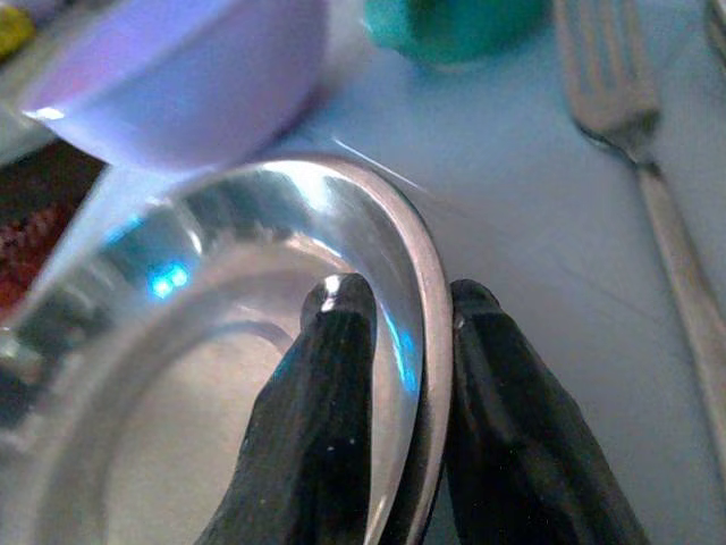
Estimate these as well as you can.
**Question:** whether pixel (186,210) is farther from the viewer than pixel (630,114)
a) No
b) Yes
**Answer:** b)

**Question:** Depth estimate for pixel (283,325), please.
a) 10 cm
b) 16 cm
**Answer:** b)

**Question:** Determine the distance from pixel (630,114) to pixel (186,210).
a) 28 cm
b) 54 cm
c) 15 cm
**Answer:** c)

**Question:** Guess how far pixel (118,405) is from the lens.
a) 34 cm
b) 16 cm
**Answer:** b)

**Question:** Relative to the camera, is pixel (263,59) farther off than pixel (294,110)?
a) No
b) Yes
**Answer:** a)

